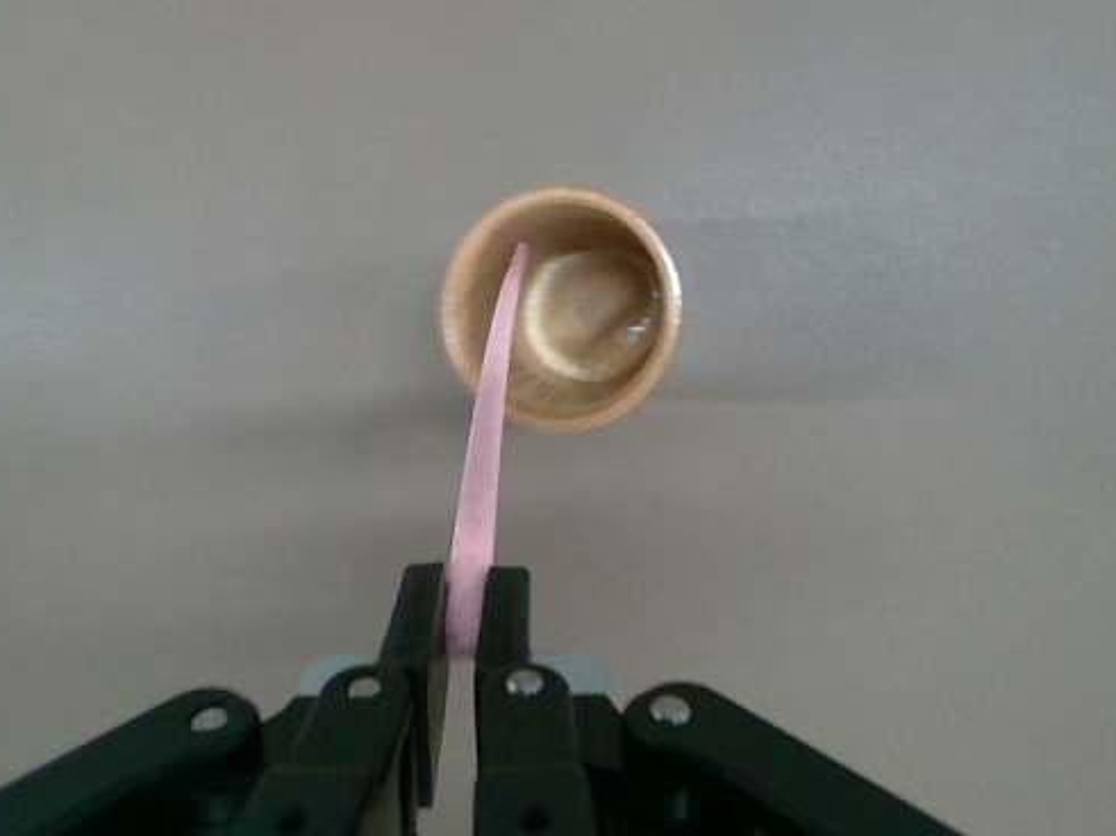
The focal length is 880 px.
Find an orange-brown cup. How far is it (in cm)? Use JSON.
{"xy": [596, 330], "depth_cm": 41.1}
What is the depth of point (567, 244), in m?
0.39
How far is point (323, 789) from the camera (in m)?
0.09
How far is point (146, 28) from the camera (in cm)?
46.4
